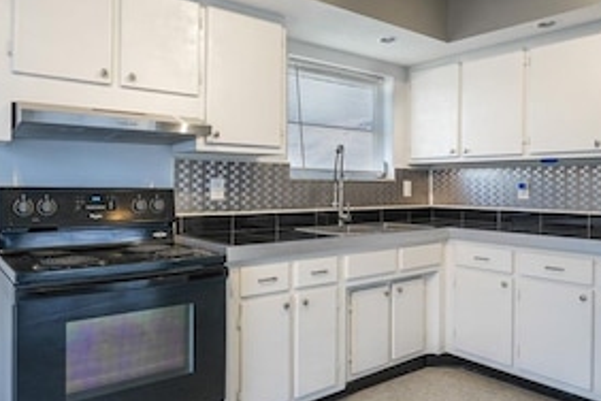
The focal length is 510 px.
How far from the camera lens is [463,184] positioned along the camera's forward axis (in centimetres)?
389

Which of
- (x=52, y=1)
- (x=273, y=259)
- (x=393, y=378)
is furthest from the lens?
(x=393, y=378)

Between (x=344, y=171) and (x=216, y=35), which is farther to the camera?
(x=344, y=171)

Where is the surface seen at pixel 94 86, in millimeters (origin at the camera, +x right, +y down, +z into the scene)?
(-866, -490, 2227)

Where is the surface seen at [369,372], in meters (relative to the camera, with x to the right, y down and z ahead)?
(0.42, 0.99, 3.01)

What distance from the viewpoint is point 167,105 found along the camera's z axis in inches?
96.1

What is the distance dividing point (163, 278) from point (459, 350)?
81.9 inches

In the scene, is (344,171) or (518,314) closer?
(518,314)

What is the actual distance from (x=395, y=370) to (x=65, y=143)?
226 centimetres

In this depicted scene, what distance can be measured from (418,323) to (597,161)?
1.49m

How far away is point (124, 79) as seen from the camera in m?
2.29

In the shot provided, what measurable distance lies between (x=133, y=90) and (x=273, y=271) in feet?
3.49

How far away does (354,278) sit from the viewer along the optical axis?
2.86 meters

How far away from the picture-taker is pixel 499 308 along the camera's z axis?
3.04 m

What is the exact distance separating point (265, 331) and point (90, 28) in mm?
1572

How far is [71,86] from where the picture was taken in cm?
218

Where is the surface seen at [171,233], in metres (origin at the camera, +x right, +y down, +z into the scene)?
(-0.65, 0.16, 2.68)

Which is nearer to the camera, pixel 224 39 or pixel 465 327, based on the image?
pixel 224 39

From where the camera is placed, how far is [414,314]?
3.22 meters

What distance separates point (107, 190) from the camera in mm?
2522

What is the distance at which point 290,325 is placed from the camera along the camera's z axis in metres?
2.61

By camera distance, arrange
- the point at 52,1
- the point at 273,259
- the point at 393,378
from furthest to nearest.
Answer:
the point at 393,378 > the point at 273,259 > the point at 52,1

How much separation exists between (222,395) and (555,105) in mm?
2453
